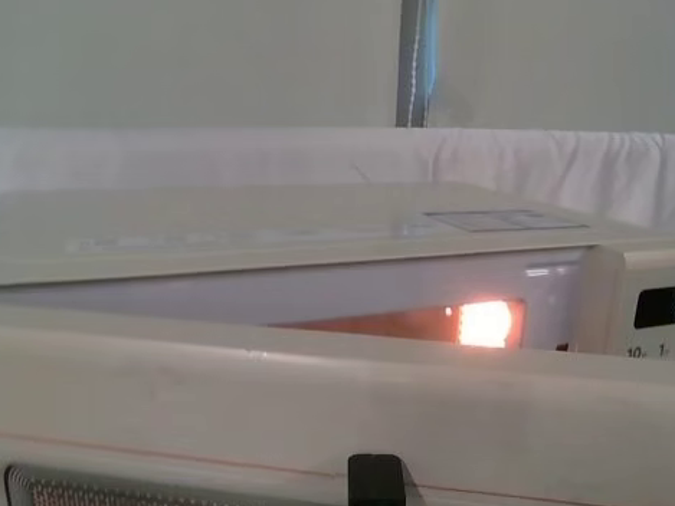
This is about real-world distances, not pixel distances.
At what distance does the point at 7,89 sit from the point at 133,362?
70.0 centimetres

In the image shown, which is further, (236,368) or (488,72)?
(488,72)

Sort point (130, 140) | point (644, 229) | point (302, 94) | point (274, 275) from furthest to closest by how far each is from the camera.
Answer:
point (302, 94) → point (130, 140) → point (644, 229) → point (274, 275)

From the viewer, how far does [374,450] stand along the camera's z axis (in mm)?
170

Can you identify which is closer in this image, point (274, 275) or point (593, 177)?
point (274, 275)

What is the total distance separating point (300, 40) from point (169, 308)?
67.8 cm

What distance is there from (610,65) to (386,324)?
91.6cm

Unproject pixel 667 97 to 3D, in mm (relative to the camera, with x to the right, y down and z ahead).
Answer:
(605, -287, 1045)

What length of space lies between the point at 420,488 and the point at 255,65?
742mm

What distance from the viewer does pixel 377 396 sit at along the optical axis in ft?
0.552

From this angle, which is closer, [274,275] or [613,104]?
[274,275]

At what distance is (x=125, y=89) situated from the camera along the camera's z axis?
76.9cm

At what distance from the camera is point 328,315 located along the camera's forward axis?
0.871ft

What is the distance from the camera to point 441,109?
3.012 feet

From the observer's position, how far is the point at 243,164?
580 mm

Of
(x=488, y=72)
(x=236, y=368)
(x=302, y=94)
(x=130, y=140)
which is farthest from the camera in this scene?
(x=488, y=72)

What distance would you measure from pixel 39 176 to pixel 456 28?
2.133 feet

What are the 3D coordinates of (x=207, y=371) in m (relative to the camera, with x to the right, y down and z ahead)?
(-0.039, 0.036, 0.171)

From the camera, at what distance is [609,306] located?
12.45 inches

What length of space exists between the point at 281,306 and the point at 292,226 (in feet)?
0.328

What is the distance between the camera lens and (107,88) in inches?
29.99

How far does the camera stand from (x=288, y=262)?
26.2 centimetres

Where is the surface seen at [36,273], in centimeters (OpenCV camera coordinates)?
(-12.5, 0.9, 23.5)
